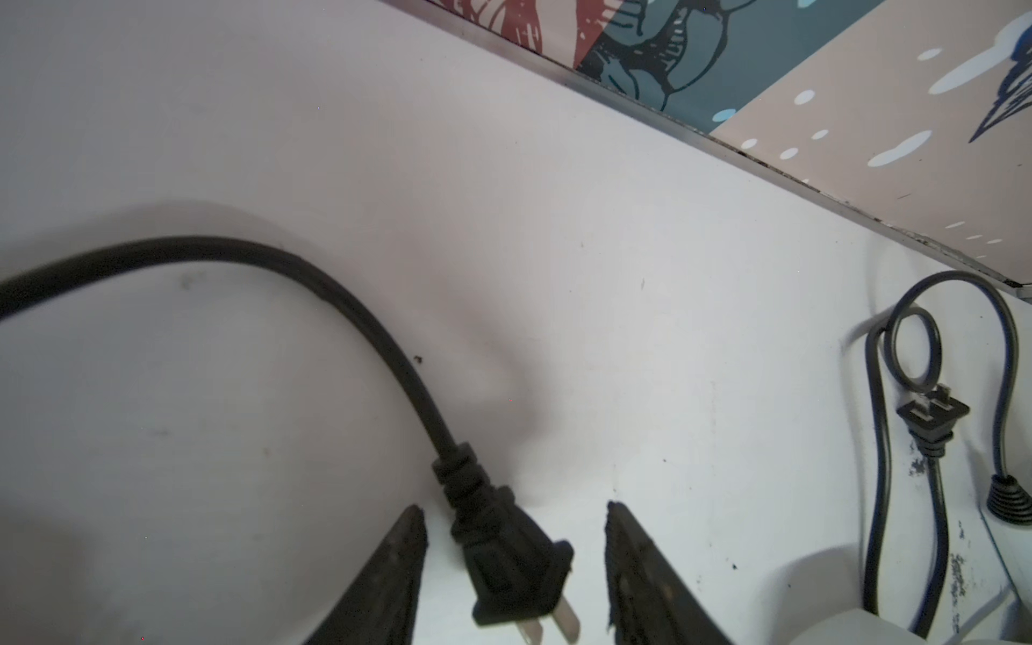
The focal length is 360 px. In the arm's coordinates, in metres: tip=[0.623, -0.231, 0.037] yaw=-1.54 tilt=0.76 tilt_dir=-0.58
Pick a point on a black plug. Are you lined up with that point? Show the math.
Black plug: pixel (514, 563)
Spot straight below the gripper: (514, 520)
Gap right in the picture: about -0.003 m
Gap up in the picture: about -0.006 m
Picture right, in the arm's axes = (cos(yaw), sin(yaw)) = (cos(-1.54), sin(-1.54)) = (0.031, -1.000)
Picture up, in the arm's axes = (-sin(yaw), cos(yaw)) = (1.000, 0.031)
Move = gap right * picture right + gap up * picture up = -0.003 * (0.031, -1.000) + (-0.006) * (1.000, 0.031) = (-0.006, 0.003) m
New position = tip + move = (0.623, -0.231) + (-0.006, 0.003) = (0.617, -0.228) m
Distance to move = sqrt((-0.006)^2 + 0.003^2) = 0.007 m
Lined up (within 0.02 m)? 0.007 < 0.02, so yes
